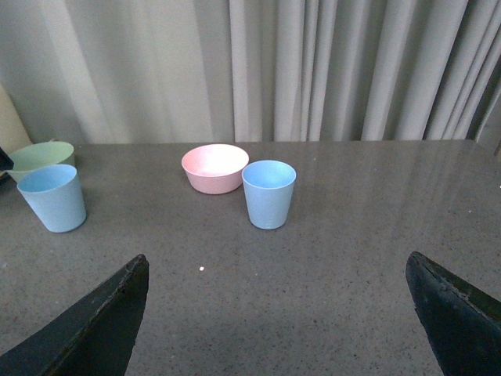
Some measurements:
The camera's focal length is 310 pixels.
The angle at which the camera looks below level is 33°.
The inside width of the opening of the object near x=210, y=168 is 110 millimetres.
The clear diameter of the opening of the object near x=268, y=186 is 69 millimetres.
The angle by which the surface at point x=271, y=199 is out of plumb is 8°.
